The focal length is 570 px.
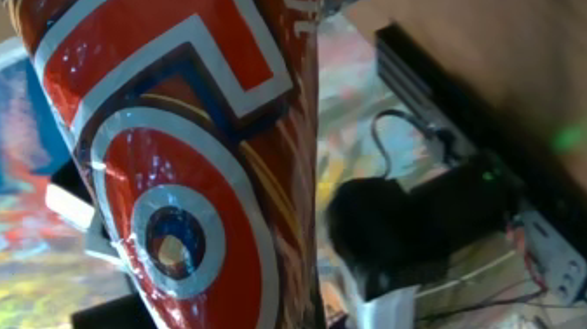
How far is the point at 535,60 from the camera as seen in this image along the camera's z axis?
1.305 ft

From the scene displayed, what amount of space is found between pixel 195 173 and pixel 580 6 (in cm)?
33.5

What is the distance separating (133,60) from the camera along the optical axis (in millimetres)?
69

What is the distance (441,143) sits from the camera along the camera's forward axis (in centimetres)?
51.1

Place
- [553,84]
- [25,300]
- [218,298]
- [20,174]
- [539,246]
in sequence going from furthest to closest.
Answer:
[25,300] → [20,174] → [539,246] → [553,84] → [218,298]

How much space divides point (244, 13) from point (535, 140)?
1.340 feet

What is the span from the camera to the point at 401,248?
0.419 m

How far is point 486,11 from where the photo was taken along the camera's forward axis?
0.424m

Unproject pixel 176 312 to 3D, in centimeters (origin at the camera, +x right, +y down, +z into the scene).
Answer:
(-1.4, 1.8, 6.7)

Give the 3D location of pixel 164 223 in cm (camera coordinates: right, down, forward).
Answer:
(-1.6, 0.7, 6.7)

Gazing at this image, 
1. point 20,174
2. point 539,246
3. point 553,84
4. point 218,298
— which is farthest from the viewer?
point 20,174

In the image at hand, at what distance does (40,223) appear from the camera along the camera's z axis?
41.53 inches

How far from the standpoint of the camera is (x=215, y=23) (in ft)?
0.234

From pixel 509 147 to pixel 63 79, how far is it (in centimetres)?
44.3

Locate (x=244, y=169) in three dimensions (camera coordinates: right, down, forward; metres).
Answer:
(-0.006, 0.001, 0.070)

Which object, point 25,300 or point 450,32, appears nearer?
point 450,32

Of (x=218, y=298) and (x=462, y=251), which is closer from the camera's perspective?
(x=218, y=298)

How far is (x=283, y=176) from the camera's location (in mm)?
72

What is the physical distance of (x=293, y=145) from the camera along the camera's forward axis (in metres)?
0.074

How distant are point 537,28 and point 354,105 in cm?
77.9

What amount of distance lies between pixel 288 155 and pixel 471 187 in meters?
0.404

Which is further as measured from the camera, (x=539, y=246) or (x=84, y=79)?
(x=539, y=246)

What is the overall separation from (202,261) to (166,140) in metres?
0.015
